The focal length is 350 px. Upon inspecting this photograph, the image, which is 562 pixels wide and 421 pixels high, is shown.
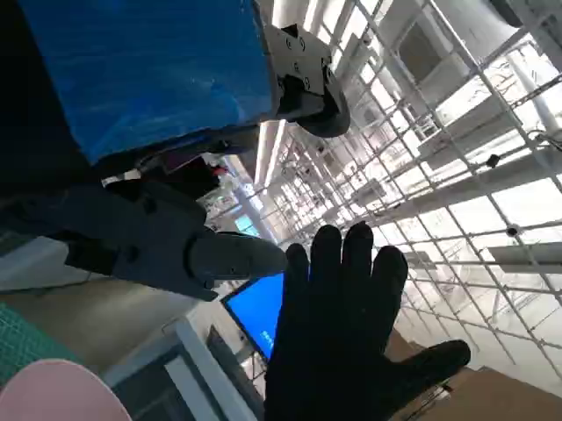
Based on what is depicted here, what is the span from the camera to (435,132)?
9.765 ft

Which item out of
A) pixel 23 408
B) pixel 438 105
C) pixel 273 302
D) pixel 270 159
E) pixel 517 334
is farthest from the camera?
pixel 270 159

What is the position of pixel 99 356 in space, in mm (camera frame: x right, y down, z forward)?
(-966, 772, 1829)

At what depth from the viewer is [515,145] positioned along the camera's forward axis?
7.878 ft

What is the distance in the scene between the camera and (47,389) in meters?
0.304

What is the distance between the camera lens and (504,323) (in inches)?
146.79

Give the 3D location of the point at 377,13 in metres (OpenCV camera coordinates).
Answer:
(0.802, -1.645, 2.816)

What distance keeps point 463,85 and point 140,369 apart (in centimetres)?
261.7

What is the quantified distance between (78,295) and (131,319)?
1.794 feet

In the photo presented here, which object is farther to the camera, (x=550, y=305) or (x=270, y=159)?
(x=270, y=159)

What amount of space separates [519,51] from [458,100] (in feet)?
1.713

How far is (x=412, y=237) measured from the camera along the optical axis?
457.2 cm

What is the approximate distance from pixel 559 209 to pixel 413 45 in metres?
1.616

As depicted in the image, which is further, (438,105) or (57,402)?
(438,105)

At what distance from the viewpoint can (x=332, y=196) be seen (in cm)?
564.5

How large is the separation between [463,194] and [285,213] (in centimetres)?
306.9

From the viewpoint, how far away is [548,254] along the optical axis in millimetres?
2716

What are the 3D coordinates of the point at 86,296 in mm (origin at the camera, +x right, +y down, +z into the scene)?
(-1165, 502, 2058)

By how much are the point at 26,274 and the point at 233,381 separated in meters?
0.957

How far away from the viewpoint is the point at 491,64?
221.1cm

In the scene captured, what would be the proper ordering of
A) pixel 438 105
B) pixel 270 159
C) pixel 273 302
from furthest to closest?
1. pixel 270 159
2. pixel 438 105
3. pixel 273 302

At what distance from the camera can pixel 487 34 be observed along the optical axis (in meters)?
2.132

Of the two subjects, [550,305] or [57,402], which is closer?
[57,402]
